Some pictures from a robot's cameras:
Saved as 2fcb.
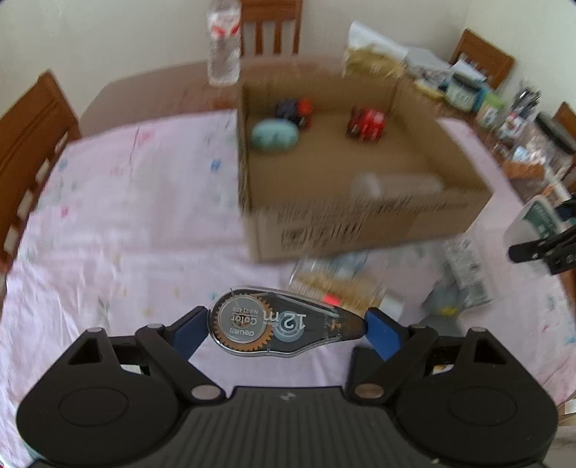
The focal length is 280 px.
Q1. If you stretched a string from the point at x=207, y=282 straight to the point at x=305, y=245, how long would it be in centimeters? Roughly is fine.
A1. Approximately 10 centimetres.

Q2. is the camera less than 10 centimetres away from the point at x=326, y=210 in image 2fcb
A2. No

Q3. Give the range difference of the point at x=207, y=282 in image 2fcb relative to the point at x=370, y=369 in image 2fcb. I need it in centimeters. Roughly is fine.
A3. Around 5 centimetres deeper.

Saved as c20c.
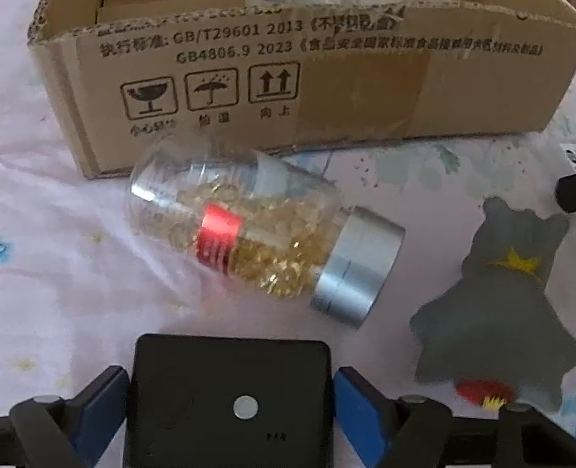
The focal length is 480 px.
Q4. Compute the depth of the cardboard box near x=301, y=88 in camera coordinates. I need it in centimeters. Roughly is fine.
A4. 18 centimetres.

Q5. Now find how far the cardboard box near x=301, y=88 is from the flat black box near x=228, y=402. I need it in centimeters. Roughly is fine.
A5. Best guess: 12 centimetres.

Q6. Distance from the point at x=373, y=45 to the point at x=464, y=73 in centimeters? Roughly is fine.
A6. They're about 5 centimetres apart.

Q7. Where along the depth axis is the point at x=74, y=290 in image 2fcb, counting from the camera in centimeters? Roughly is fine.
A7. 22 centimetres from the camera.

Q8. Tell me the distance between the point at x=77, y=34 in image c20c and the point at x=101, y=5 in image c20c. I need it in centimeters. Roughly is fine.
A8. Roughly 15 centimetres in a straight line.

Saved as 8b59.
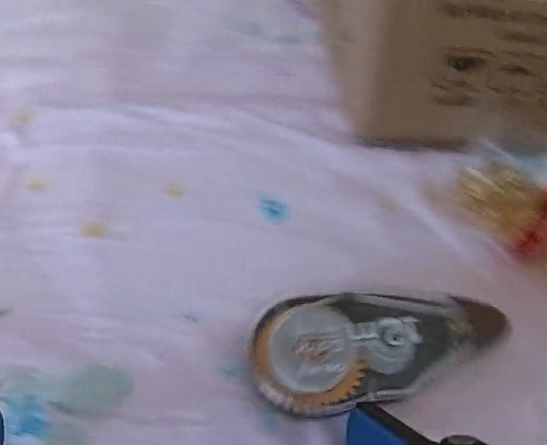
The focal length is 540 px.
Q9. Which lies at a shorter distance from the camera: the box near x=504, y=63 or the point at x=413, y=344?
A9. The point at x=413, y=344 sits closer.

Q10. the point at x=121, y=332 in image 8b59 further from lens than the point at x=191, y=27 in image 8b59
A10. No

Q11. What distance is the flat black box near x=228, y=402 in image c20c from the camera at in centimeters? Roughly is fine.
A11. I'd say 14 centimetres.

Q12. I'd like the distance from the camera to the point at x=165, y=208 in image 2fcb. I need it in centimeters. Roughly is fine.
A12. Approximately 29 centimetres.

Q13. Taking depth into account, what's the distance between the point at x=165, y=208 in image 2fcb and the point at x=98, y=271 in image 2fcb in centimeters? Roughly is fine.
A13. Close to 10 centimetres.

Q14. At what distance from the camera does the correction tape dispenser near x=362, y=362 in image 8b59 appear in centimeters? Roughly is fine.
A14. About 15 centimetres from the camera.

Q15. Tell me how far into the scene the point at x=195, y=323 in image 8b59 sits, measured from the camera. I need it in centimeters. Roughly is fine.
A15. 17 centimetres.

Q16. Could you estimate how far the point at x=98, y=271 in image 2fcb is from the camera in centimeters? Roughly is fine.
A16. Close to 24 centimetres.

